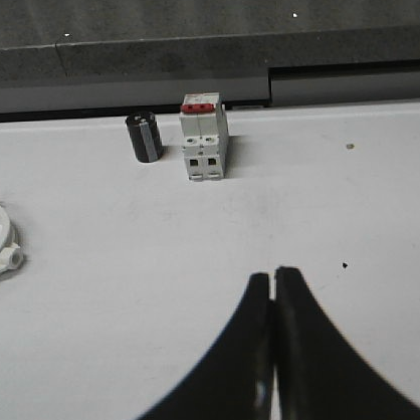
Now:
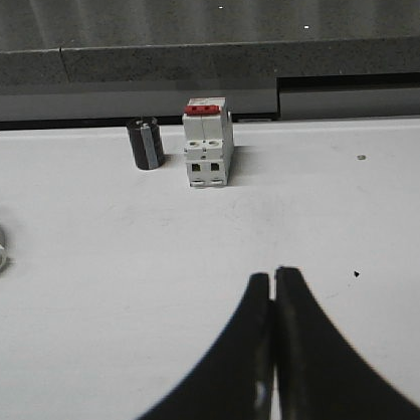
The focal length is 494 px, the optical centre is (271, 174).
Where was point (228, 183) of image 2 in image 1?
[225, 175]
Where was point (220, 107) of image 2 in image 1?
[215, 104]
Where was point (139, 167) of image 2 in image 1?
[139, 160]
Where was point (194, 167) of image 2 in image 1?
[192, 162]
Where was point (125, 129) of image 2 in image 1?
[123, 120]
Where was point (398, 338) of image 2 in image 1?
[381, 325]
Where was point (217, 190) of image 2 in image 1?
[215, 183]
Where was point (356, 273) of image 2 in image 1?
[344, 265]
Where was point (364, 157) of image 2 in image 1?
[352, 145]
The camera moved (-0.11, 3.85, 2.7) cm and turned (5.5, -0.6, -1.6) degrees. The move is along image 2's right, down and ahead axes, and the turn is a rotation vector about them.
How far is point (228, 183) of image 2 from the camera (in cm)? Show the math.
Same point in image 1: (225, 175)
Lens distortion: small
Corrected for the turn = (225, 175) rotated by (-5.5, 0.6, 1.6) degrees = (229, 221)
Parallax in y = 221 − 183 = 38 px
Pixels from centre = 221 − 174 = 47 px
Depth = (focal length × move down − pixels from centre × move ahead) ÷ parallax = (494 × 3.85 − 47 × 2.7) ÷ 38 = (1901.9 − 126.9) ÷ 38 = 1775 ÷ 38 = 46.7 cm
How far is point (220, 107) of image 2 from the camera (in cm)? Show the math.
Same point in image 1: (215, 104)
Lens distortion: small
Corrected for the turn = (215, 104) rotated by (-5.5, 0.6, 1.6) degrees = (222, 150)
Parallax in y = 150 − 107 = 43 px
Pixels from centre = 150 − 174 = -24 px
Depth = (focal length × move down − pixels from centre × move ahead) ÷ parallax = (494 × 3.85 − (-24) × 2.7) ÷ 43 = (1901.9 − (-64.8)) ÷ 43 = 1966.7 ÷ 43 = 45.7 cm
